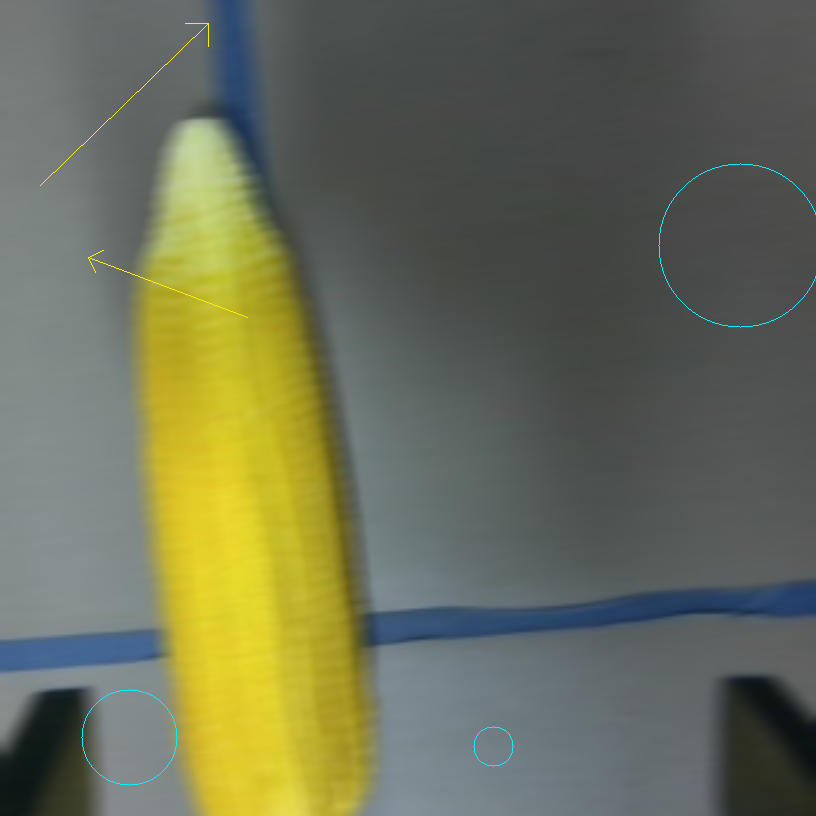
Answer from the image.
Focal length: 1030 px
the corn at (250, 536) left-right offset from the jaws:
3 centimeters left.
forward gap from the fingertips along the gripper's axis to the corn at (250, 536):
9 centimeters.
